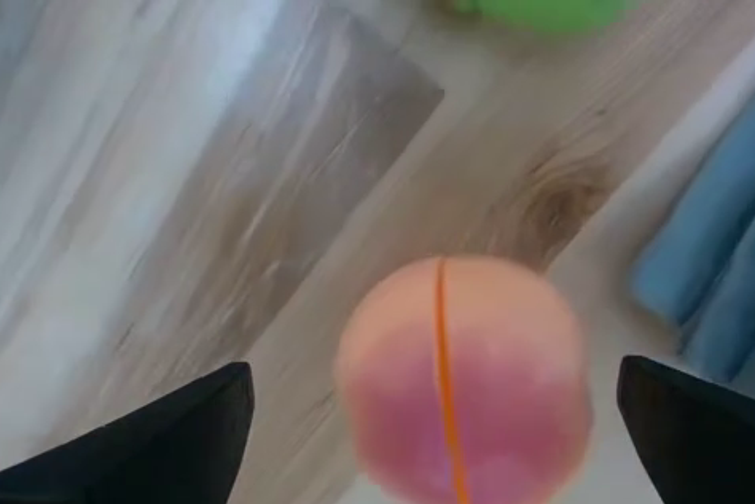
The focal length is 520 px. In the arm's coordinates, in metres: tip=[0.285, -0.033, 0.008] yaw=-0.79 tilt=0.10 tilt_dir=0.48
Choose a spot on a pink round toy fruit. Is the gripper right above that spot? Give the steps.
Pink round toy fruit: at (461, 366)
Spot straight below the gripper: (433, 382)
Offset right in the picture ≈ 0.002 m
Offset up in the picture ≈ 0.013 m
Picture right, in the arm's axes = (cos(yaw), sin(yaw)) = (cos(-0.79), sin(-0.79)) = (0.704, -0.710)
Picture up, in the arm's axes = (-sin(yaw), cos(yaw)) = (0.710, 0.704)
Move = offset right × picture right + offset up × picture up = 0.002 × (0.704, -0.710) + 0.013 × (0.710, 0.704) = (0.011, 0.008) m
Goal = tip + move = (0.285, -0.033) + (0.011, 0.008) = (0.296, -0.025) m
Length of the move = √(0.011² + 0.008²) = 0.014 m
Lined up (within 0.02 m)? 0.014 < 0.02, so yes
